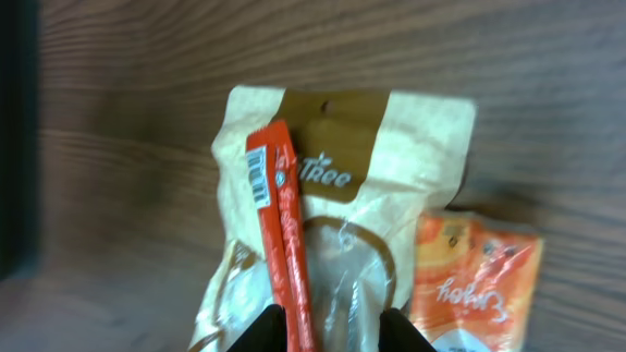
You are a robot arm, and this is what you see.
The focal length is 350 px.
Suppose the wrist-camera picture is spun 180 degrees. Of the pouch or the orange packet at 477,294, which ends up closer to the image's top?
the orange packet
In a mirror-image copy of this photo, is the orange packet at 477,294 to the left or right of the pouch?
left
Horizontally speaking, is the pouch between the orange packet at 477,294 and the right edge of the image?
no
